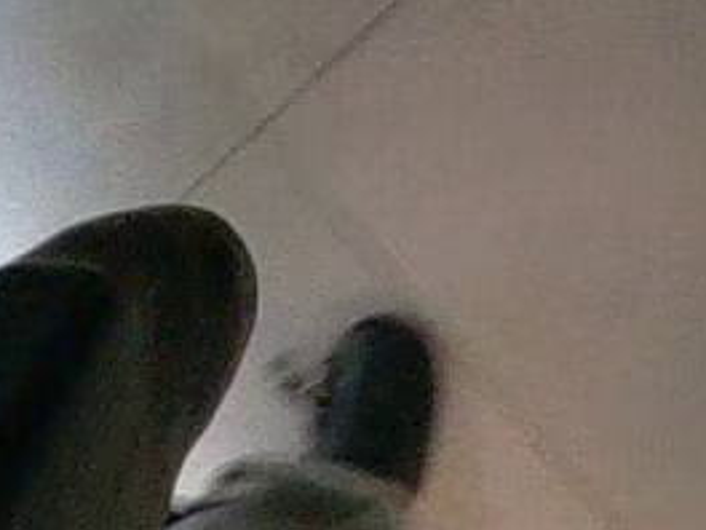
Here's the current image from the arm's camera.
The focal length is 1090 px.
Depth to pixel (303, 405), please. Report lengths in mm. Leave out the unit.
657
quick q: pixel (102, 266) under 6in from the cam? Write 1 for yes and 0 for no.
1
